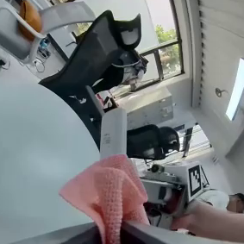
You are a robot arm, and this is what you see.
**Question:** Going by depth from the camera, is point <213, 158> the nearer one relative to the pink cloth at <111, 198>? Yes or no?
**Answer:** No

**Question:** Going by depth from the camera, is point <221, 104> the nearer one relative to point <185, 148>? Yes or no?
**Answer:** Yes

**Question:** Going by depth from the camera, is point <204, 110> the nearer one relative to point <166, 139>? Yes or no?
**Answer:** No

